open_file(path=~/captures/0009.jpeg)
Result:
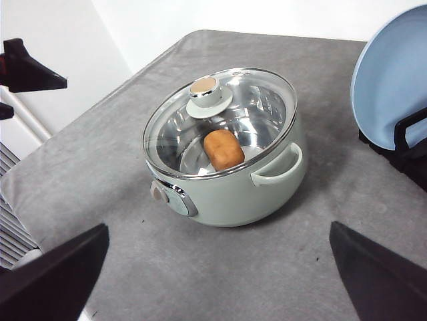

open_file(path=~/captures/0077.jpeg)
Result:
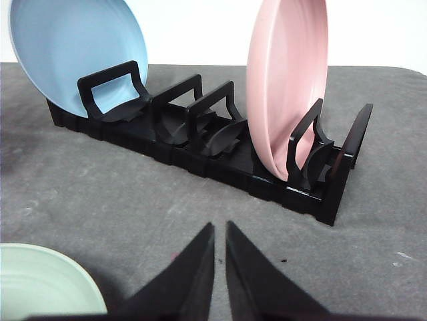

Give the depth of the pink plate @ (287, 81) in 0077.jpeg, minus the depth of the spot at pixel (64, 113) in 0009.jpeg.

-44.0 inches

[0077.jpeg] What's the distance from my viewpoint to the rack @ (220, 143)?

14.4 inches

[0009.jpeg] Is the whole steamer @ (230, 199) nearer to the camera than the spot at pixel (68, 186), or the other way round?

the whole steamer @ (230, 199)

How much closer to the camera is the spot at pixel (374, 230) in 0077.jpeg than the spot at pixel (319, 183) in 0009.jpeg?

8.0 inches

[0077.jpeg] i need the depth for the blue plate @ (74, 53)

16.4 inches

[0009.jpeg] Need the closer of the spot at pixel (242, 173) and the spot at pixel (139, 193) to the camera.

the spot at pixel (242, 173)

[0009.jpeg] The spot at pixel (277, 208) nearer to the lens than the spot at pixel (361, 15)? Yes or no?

yes

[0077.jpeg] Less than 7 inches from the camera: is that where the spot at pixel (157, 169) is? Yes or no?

no

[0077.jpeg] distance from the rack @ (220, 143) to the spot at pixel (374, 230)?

7.3 inches

